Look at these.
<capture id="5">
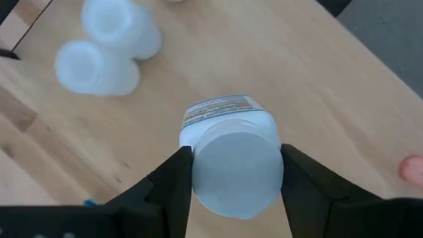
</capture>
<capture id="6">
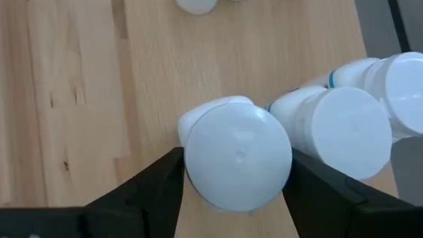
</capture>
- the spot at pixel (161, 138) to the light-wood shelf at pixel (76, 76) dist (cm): 19.4
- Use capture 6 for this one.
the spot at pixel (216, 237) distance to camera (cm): 16.4
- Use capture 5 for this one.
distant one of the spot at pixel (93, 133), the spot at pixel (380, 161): spot at pixel (93, 133)
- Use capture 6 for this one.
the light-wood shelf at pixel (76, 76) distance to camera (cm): 29.4
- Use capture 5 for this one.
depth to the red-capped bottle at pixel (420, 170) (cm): 18.2
